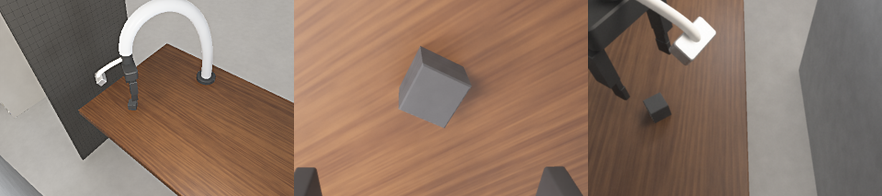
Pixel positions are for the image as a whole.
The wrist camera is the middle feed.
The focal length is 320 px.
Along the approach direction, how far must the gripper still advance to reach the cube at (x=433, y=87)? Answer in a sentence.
The cube at (x=433, y=87) lies ahead of the gripper tips, along the gripper axis, by 8.0 cm.
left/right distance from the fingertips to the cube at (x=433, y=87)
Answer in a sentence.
The side offset from the fingertips to the cube at (x=433, y=87) works out to 0.7 cm to the right.
